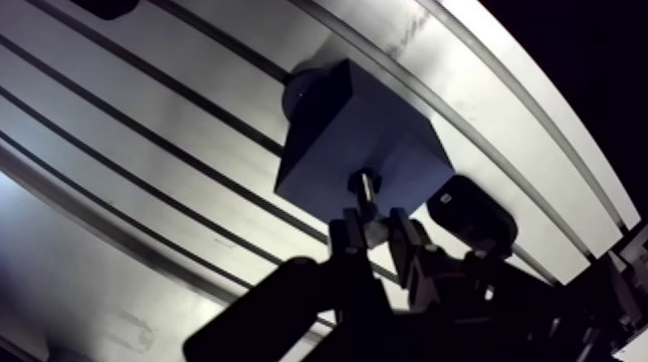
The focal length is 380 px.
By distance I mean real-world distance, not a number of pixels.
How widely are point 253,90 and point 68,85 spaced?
0.16 meters

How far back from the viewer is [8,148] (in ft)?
0.94

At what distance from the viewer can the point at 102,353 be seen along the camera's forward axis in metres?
0.47

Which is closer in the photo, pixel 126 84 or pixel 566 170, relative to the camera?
pixel 126 84

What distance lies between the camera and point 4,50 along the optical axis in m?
0.23

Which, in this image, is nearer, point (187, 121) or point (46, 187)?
point (187, 121)

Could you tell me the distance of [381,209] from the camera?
22.1 centimetres

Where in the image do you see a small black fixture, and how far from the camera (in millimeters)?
(471, 216), 291 millimeters

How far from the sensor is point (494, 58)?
242 millimetres

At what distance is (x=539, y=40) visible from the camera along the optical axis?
0.743 ft

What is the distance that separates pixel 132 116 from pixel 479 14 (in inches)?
10.34

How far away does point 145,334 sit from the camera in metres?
0.42

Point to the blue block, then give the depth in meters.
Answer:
[334, 135], 0.197 meters

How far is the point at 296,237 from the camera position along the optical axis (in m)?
0.33

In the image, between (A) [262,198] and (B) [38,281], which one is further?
(B) [38,281]

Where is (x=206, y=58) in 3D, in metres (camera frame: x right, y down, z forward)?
(-0.080, -0.085, 0.244)

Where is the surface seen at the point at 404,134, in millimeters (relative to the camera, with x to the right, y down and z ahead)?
(42, -24, 196)

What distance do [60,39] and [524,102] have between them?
360 millimetres

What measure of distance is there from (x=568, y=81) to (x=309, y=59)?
19.7 centimetres
